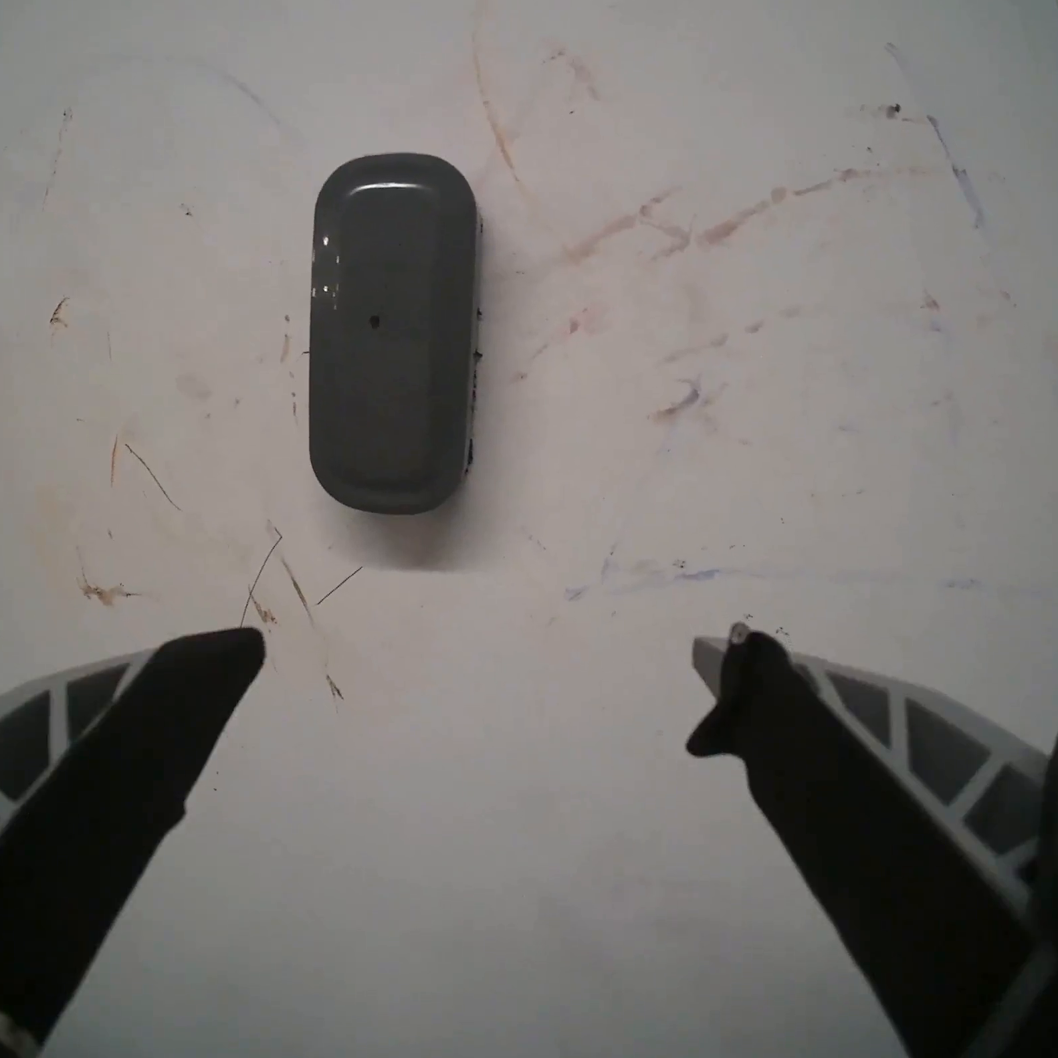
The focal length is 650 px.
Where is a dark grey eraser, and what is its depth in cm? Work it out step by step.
Position in the image: (392, 340)
Edges: (386, 513), (399, 153)
Span in the image = sqrt((399 - 386)^2 + (513 - 153)^2) = 360 px
Actual span ≈ 12.5 cm
Depth = focal length * actual span / span in the image = 650 * 12.5 / 360 = 22.6 cm
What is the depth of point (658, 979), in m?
0.277
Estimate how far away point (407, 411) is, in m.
0.227
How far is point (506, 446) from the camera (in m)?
0.248
